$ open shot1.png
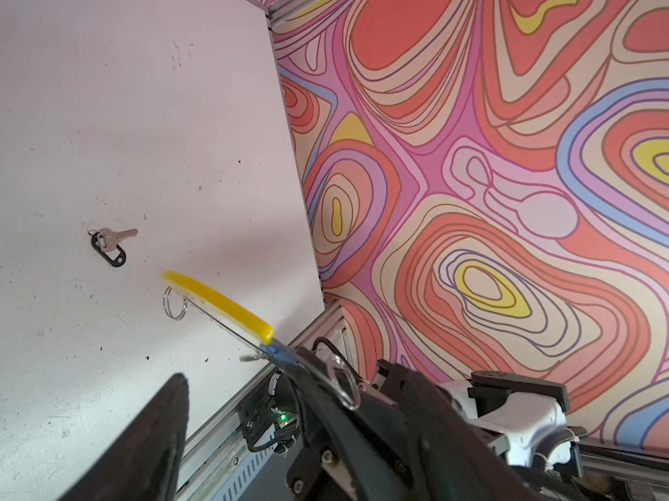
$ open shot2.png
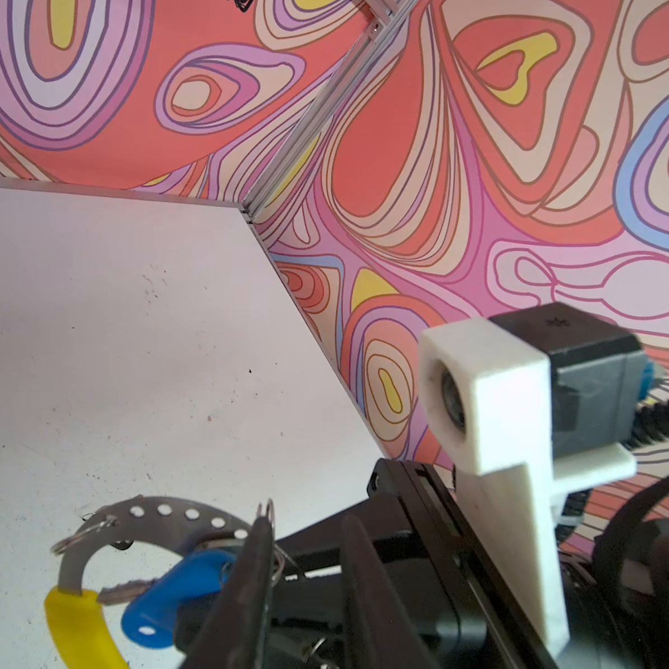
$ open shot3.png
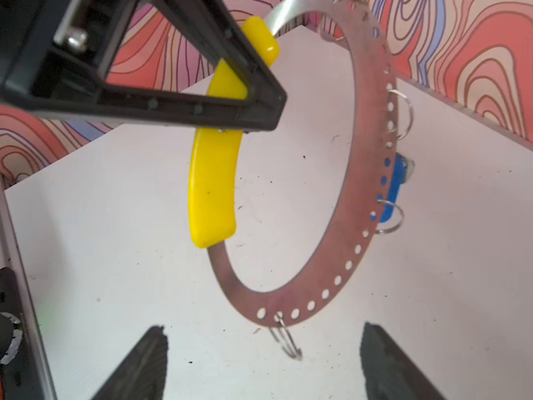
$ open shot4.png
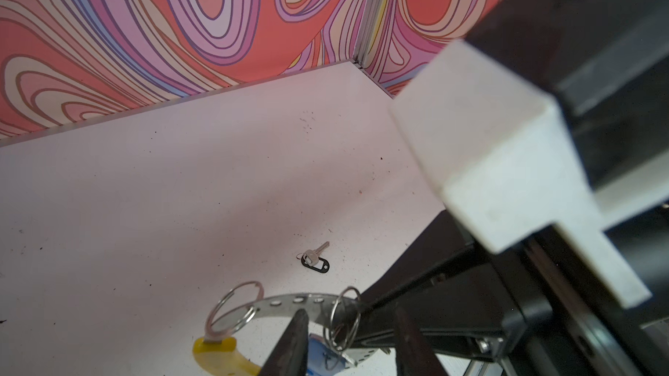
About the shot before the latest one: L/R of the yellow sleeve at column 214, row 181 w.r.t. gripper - Left
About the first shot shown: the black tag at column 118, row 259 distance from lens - 0.41 m
